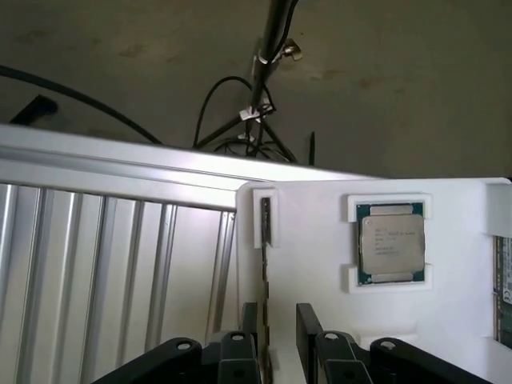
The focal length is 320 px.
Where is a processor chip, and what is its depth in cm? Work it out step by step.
Position in the image: (392, 230)
Endpoints: (390, 205), (391, 282)
Size in pixels = sqrt((391 - 390)^2 + (282 - 205)^2) = 77 px
Real size ≈ 5.0 cm
Distance from the camera = focal length * real size / size in pixels = 320 * 5.0 / 77 = 20.8 cm
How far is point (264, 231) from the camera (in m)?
0.187
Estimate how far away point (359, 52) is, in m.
1.128
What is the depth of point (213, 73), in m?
1.080
